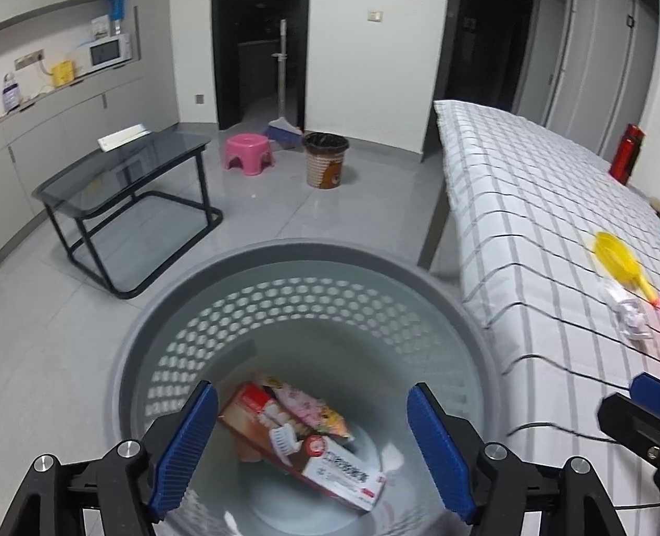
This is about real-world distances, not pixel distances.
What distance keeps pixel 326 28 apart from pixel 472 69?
191.9cm

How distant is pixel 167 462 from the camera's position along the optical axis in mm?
63

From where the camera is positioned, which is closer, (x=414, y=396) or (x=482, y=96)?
(x=414, y=396)

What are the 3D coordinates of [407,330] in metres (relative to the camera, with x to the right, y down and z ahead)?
(0.071, 0.055, 0.279)

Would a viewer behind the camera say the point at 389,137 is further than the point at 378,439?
Yes

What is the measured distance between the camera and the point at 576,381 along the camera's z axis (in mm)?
159

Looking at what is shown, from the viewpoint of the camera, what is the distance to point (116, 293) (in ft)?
3.595

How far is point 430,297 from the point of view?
24.7 centimetres

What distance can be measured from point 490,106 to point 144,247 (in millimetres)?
3644

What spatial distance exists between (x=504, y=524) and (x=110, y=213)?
2037mm

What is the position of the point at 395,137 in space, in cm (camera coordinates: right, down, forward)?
(50.0, -100.0, 226.5)

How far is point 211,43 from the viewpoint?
2.045 meters

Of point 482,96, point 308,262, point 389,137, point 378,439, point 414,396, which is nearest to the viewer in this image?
point 414,396

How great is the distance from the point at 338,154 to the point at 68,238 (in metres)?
1.612

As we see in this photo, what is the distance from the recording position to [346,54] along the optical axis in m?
1.900

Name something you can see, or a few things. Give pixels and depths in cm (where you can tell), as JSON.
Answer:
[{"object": "glass side table", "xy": [125, 174]}, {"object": "red bottle", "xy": [628, 153]}, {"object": "broom", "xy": [284, 127], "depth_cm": 207.4}, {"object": "pink stool", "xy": [248, 150], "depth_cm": 181.5}, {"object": "grey perforated bin", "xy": [156, 350], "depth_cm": 21.2}, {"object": "pink snack wrapper", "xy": [313, 408], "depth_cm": 34.2}]

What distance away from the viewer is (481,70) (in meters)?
2.743

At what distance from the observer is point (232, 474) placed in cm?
31.7
